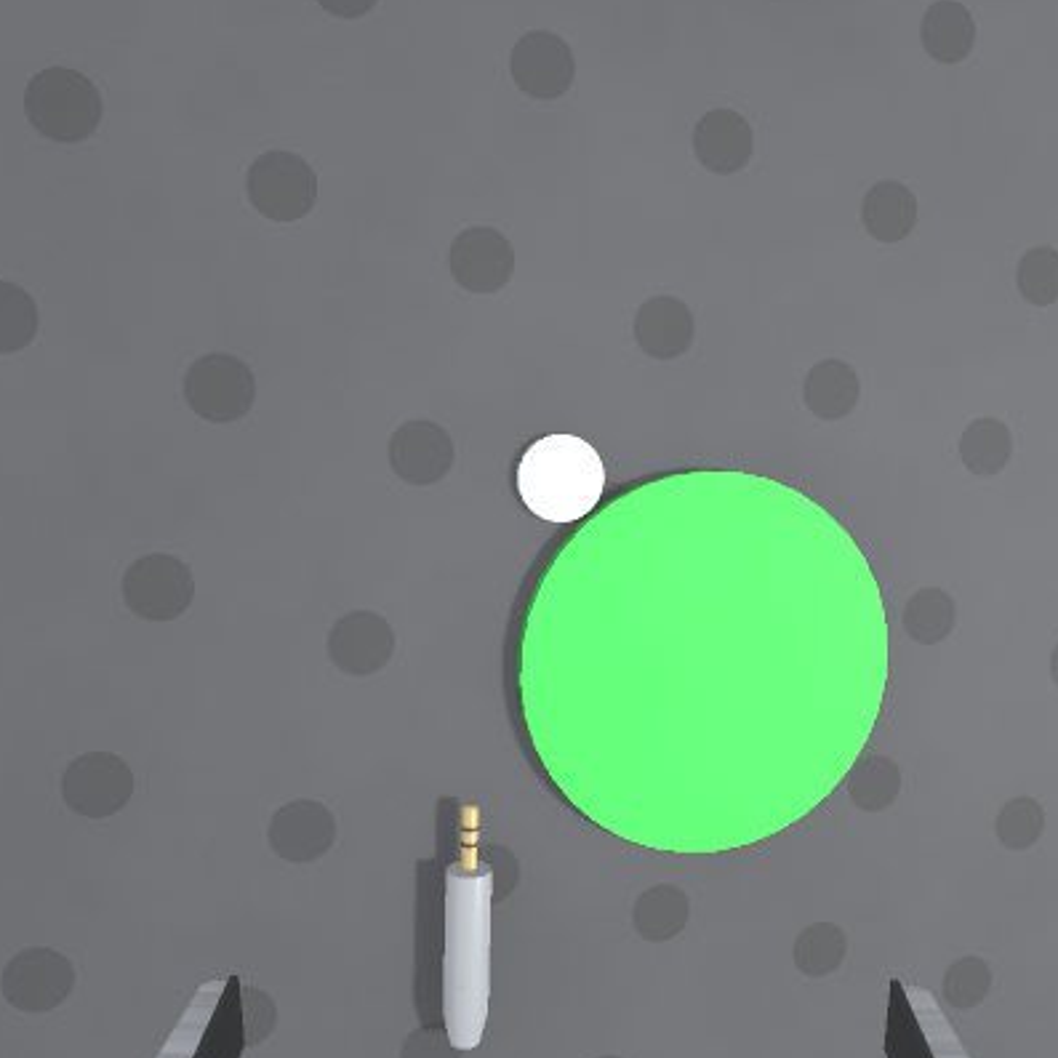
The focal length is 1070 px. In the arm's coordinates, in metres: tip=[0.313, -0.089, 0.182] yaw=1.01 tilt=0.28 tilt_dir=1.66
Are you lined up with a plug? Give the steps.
Plug: at (467, 939)
Spot straight below the gripper: (435, 706)
Offset right in the image: about 0.006 m
Offset up in the image: about -0.048 m
Image right, in the arm's axes = (cos(yaw), sin(yaw)) = (cos(1.01), sin(1.01)) = (0.532, 0.847)
Image up, in the arm's axes = (-sin(yaw), cos(yaw)) = (-0.847, 0.532)
Move = offset right * image right + offset up * image up = 0.006 * (0.532, 0.847) + (-0.048) * (-0.847, 0.532) = (0.044, -0.020) m
New position = tip + move = (0.313, -0.089) + (0.044, -0.020) = (0.357, -0.109) m
Length of the move = sqrt(0.044^2 + (-0.020)^2) = 0.048 m
Lined up (within 0.02 m)? 0.048 >= 0.02, so no
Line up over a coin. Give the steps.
Coin: at (560, 478)
Spot straight below the gripper: (435, 706)
Offset right in the image: about 0.027 m
Offset up in the image: about 0.049 m
Image right, in the arm's axes = (cos(yaw), sin(yaw)) = (cos(1.01), sin(1.01)) = (0.532, 0.847)
Image up, in the arm's axes = (-sin(yaw), cos(yaw)) = (-0.847, 0.532)
Move = offset right * image right + offset up * image up = 0.027 * (0.532, 0.847) + 0.049 * (-0.847, 0.532) = (-0.027, 0.049) m
New position = tip + move = (0.313, -0.089) + (-0.027, 0.049) = (0.286, -0.040) m
Length of the move = sqrt((-0.027)^2 + 0.049^2) = 0.056 m
Lined up to begin with (within 0.02 m)? 0.056 >= 0.02, so no
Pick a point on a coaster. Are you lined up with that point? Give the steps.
Coaster: at (702, 659)
Spot straight below the gripper: (435, 706)
Offset right in the image: about 0.058 m
Offset up in the image: about 0.008 m
Image right, in the arm's axes = (cos(yaw), sin(yaw)) = (cos(1.01), sin(1.01)) = (0.532, 0.847)
Image up, in the arm's axes = (-sin(yaw), cos(yaw)) = (-0.847, 0.532)
Move = offset right * image right + offset up * image up = 0.058 * (0.532, 0.847) + 0.008 * (-0.847, 0.532) = (0.024, 0.053) m
New position = tip + move = (0.313, -0.089) + (0.024, 0.053) = (0.337, -0.036) m
Length of the move = sqrt(0.024^2 + 0.053^2) = 0.058 m
Lined up (within 0.02 m)? 0.058 >= 0.02, so no
